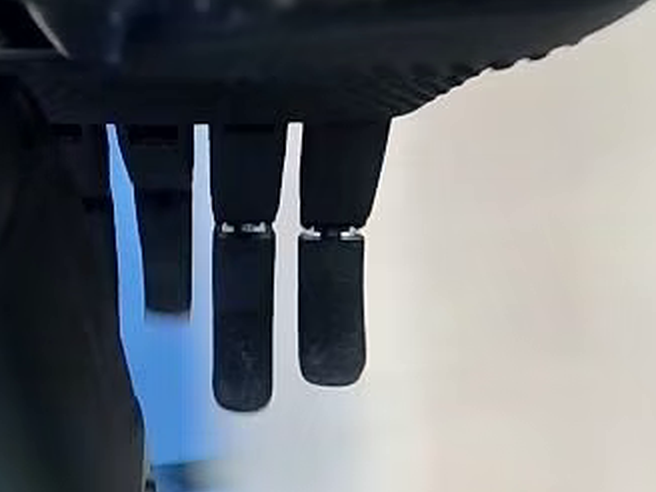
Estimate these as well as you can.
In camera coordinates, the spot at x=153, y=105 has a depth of 8.8 cm.
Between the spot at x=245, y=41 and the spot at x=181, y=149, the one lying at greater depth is the spot at x=181, y=149.
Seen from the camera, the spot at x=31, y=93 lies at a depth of 6.1 cm.
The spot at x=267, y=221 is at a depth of 14.8 cm.
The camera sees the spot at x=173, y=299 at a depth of 14.5 cm.
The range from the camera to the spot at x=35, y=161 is 5.7 cm.
